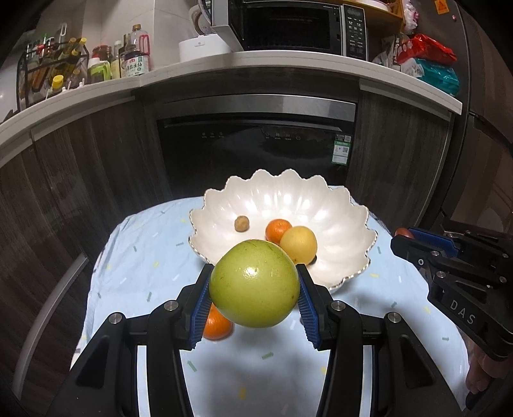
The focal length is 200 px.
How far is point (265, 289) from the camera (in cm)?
8.2
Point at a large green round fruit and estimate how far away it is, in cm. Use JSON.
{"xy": [253, 287], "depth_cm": 8.2}
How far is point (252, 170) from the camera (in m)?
0.572
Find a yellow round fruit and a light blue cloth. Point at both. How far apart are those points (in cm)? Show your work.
Yellow round fruit: pixel (298, 242), depth ~ 25.2 cm
Light blue cloth: pixel (255, 372), depth ~ 17.2 cm
Difference in the image plane ~ 15.2 cm
Depth difference = 25.2 - 17.2 = 8.0 cm
Straight-line distance = sqrt(difference in the image plane**2 + depth difference**2) = sqrt(15.2**2 + 8.0**2) = 17.2 cm
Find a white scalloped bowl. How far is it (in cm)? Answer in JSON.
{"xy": [264, 197], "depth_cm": 39.2}
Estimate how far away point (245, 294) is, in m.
0.082
